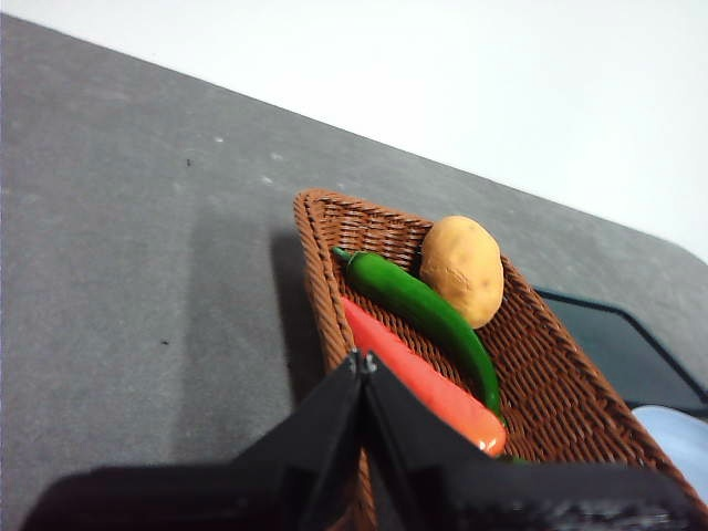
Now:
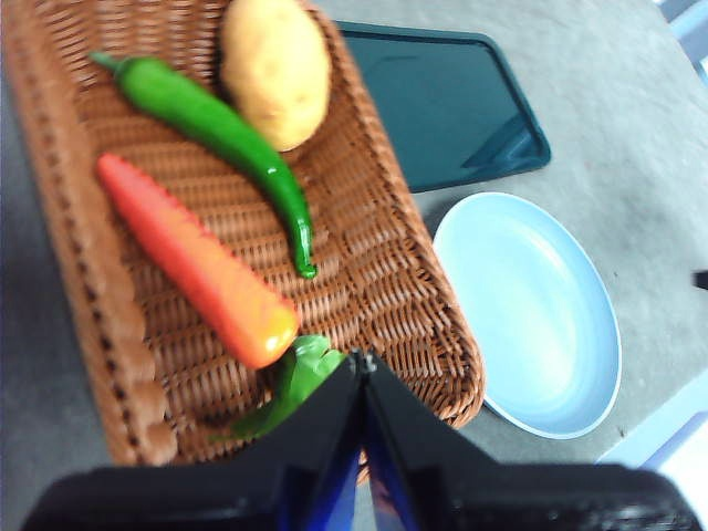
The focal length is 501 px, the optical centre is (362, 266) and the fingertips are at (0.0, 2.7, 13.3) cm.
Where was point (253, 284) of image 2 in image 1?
[460, 391]
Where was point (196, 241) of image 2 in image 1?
[409, 355]
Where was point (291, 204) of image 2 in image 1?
[480, 358]
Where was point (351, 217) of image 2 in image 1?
[534, 388]
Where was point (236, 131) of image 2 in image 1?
[435, 301]
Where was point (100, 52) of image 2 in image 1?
[339, 248]
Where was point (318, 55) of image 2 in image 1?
[496, 258]
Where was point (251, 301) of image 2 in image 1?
[462, 401]
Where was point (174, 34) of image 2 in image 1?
[387, 247]
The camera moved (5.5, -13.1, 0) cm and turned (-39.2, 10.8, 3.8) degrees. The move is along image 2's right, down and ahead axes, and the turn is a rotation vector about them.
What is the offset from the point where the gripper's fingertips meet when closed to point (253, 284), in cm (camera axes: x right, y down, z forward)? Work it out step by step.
In image 1: (460, 391)
Lens distortion: small
Corrected for the turn = (460, 391) rotated by (39.2, -10.8, -3.8) degrees = (360, 26)
Shift in y = 26 - 284 = -258 px
Pixels from centre = 26 - 266 = -240 px
Depth = (focal length × move down - pixels from centre × move ahead) / shift = (501 × (-13.1) - (-240) × 0) / (-258) = (-6563.1 - 0) / (-258) = -6563.1 / (-258) = 25.4 cm
Right of the camera = (x - centre x) × depth / focal length = (253 - 362) × 25.4 / 501 = -5.5 cm
Down from the camera = (y - centre y) × depth / focal length = (284 - 266) × 25.4 / 501 = 0.9 cm
From the fingertips = (right, down, depth) - fingertips = (-5.5, 0.9, 25.4) - (0.0, 2.7, 13.3) = (-5.5, -1.8, 12.1) cm
Between the fingers? no
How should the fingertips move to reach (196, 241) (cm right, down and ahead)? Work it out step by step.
In image 1: (409, 355)
Lens distortion: small
Corrected for the turn = (409, 355) rotated by (39.2, -10.8, -3.8) degrees = (304, -15)
Shift in y = -15 - 241 = -256 px
Pixels from centre = -15 - 266 = -281 px
Depth = (focal length × move down - pixels from centre × move ahead) / shift = (501 × (-13.1) - (-281) × 0) / (-256) = (-6563.1 - 0) / (-256) = -6563.1 / (-256) = 25.6 cm
Right of the camera = (x - centre x) × depth / focal length = (196 - 362) × 25.6 / 501 = -8.5 cm
Down from the camera = (y - centre y) × depth / focal length = (241 - 266) × 25.6 / 501 = -1.3 cm
From the fingertips = (right, down, depth) - fingertips = (-8.5, -1.3, 25.6) - (0.0, 2.7, 13.3) = (-8.5, -4.0, 12.3) cm
Between the fingers? no
